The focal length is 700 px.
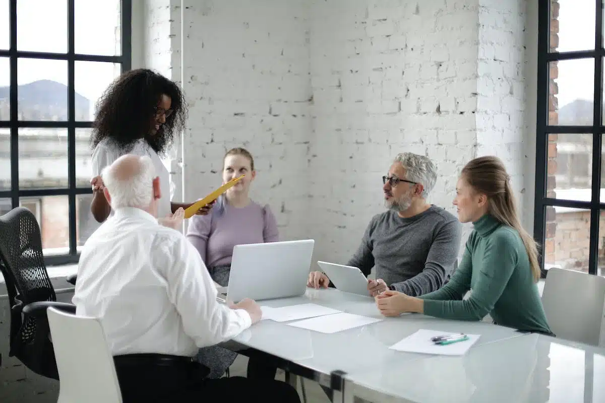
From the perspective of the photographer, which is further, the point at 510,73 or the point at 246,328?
the point at 510,73

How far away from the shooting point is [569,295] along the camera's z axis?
9.07 ft

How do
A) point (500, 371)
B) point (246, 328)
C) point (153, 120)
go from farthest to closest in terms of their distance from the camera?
point (153, 120) → point (246, 328) → point (500, 371)

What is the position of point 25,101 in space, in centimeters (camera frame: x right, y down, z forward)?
(-148, -54, 375)

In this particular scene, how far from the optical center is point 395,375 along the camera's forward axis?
6.13ft

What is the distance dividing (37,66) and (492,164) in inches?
98.2

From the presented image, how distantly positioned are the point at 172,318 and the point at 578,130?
232cm

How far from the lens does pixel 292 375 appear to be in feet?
9.47

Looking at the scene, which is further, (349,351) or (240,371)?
(240,371)

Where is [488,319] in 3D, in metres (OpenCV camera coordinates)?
(0.98, 0.62, 3.67)

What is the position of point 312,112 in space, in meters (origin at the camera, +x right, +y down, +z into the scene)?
(0.06, -0.55, 4.34)

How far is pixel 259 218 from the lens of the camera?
374cm

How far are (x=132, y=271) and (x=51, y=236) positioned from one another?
2.02m

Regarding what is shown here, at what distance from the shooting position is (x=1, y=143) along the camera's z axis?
370cm

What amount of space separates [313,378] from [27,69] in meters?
2.64

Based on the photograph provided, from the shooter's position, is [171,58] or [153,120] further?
[171,58]

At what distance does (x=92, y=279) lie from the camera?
6.92ft

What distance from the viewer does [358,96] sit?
4.09 meters

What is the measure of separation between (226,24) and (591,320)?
251 centimetres

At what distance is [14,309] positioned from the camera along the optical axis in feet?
9.00

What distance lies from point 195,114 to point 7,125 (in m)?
0.99

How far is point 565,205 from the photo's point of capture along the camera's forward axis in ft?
11.6

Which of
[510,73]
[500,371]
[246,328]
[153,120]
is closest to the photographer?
[500,371]
